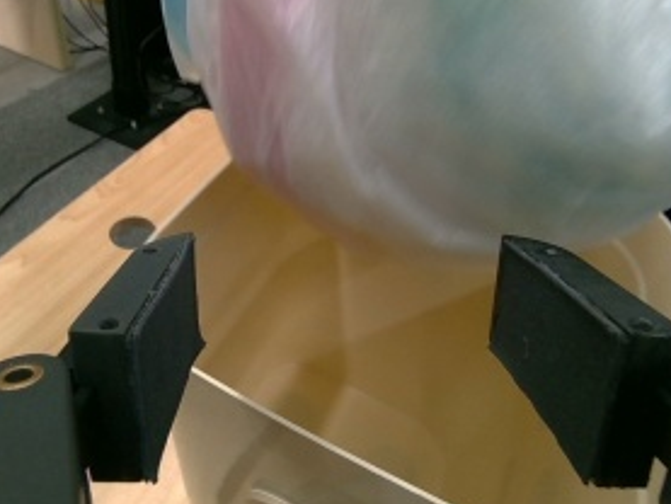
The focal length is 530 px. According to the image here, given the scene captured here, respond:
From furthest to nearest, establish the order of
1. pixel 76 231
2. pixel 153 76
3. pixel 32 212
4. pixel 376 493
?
1. pixel 153 76
2. pixel 32 212
3. pixel 76 231
4. pixel 376 493

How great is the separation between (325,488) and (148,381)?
0.088 metres

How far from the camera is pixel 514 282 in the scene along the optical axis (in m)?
0.098

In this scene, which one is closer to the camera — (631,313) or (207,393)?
(631,313)

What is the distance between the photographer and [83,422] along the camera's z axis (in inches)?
2.73

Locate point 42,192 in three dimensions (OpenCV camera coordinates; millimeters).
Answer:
(-843, -171, 1448)

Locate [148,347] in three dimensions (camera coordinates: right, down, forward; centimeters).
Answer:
(-2.8, 1.4, 7.6)

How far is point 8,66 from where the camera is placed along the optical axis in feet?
6.048

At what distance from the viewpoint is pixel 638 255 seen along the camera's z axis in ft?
0.754

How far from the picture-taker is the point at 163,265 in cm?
9.0

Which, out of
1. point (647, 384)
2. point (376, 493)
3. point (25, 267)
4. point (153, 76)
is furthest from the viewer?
point (153, 76)

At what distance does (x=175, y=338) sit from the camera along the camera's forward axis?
0.089 metres

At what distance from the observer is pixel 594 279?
8.6cm

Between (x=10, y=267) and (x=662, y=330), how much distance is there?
55.8 cm

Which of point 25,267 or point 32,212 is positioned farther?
point 32,212

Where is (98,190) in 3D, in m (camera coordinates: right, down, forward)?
(-0.274, -0.071, 0.587)

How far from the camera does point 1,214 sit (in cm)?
136.8

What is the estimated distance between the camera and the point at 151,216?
22.66 inches

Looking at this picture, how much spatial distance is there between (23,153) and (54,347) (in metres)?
1.361

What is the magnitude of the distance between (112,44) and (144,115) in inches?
9.71

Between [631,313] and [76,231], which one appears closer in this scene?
[631,313]

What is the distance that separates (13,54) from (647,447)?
2.354 metres

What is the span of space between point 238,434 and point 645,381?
108mm
